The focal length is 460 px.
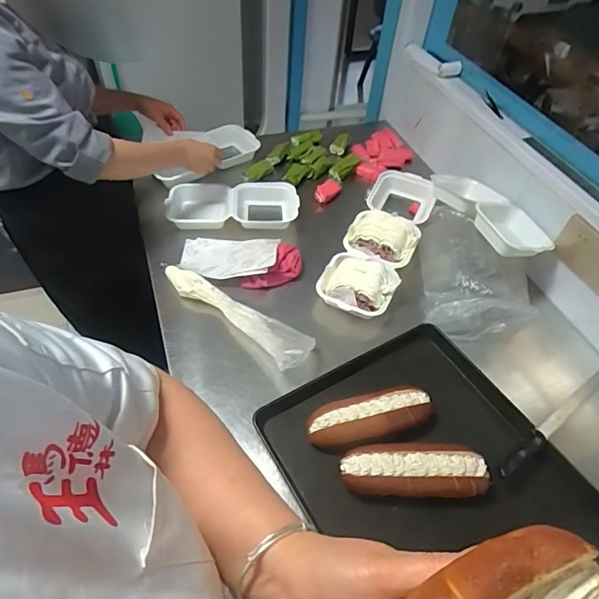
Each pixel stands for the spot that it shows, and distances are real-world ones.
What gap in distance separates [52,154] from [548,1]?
1988 millimetres

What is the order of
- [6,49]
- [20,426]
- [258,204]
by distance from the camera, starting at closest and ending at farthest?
[20,426] < [6,49] < [258,204]

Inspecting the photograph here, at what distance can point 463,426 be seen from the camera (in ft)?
2.624

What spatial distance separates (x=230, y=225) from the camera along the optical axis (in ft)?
3.140

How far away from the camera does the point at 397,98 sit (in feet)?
4.114

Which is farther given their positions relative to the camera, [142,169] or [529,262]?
[529,262]

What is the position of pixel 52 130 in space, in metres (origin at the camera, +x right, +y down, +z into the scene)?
(-0.360, -0.247, 0.666)

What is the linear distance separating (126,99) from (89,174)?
0.713 feet

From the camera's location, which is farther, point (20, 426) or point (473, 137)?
point (473, 137)

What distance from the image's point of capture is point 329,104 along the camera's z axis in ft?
6.544

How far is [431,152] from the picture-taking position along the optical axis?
120.9cm

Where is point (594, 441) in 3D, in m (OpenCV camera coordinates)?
(0.557, 0.267, 0.860)

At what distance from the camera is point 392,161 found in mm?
1156

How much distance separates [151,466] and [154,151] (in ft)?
1.958

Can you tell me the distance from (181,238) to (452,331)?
1.971ft

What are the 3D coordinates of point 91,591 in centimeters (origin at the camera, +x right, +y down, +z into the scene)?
(-9.7, 13.6, 21.2)

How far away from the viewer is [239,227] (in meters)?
0.969

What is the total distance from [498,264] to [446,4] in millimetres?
639

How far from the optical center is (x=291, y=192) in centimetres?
100.1

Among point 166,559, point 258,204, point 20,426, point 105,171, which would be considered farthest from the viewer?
point 258,204

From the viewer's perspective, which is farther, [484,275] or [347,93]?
[347,93]

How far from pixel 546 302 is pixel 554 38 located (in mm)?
1503

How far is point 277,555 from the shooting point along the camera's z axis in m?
0.290
